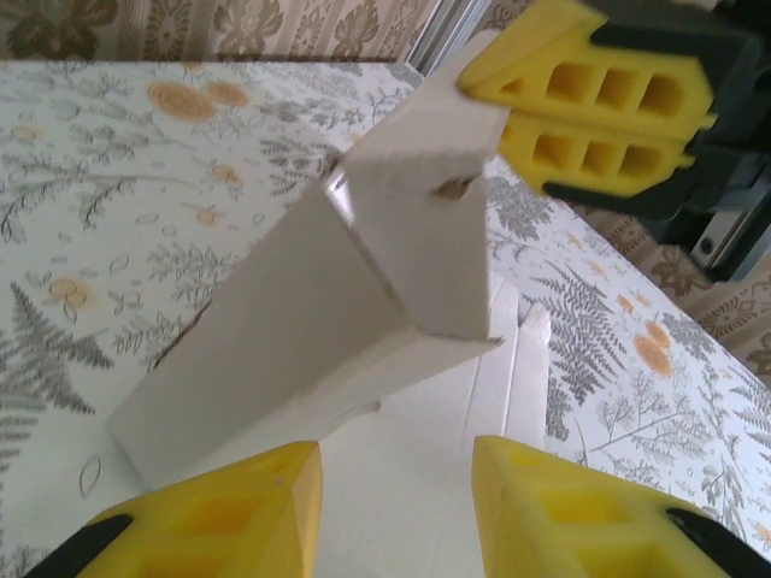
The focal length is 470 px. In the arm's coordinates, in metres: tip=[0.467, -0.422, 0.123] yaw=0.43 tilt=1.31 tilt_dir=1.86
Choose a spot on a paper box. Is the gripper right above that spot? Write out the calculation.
Paper box: pixel (357, 300)
Going straight down, the gripper lands: below the picture
Offset right in the picture: about -0.018 m
Offset up in the picture: about 0.021 m
Picture right, in the arm's axes = (cos(yaw), sin(yaw)) = (cos(0.43), sin(0.43)) = (0.909, 0.417)
Picture up, in the arm's axes = (-sin(yaw), cos(yaw)) = (-0.417, 0.909)
Move = offset right * picture right + offset up * picture up = -0.018 * (0.909, 0.417) + 0.021 * (-0.417, 0.909) = (-0.025, 0.012) m
Goal = tip + move = (0.467, -0.422) + (-0.025, 0.012) = (0.442, -0.410) m
Distance to move = sqrt((-0.025)^2 + 0.012^2) = 0.028 m
Lined up (within 0.02 m)? 0.028 >= 0.02, so no
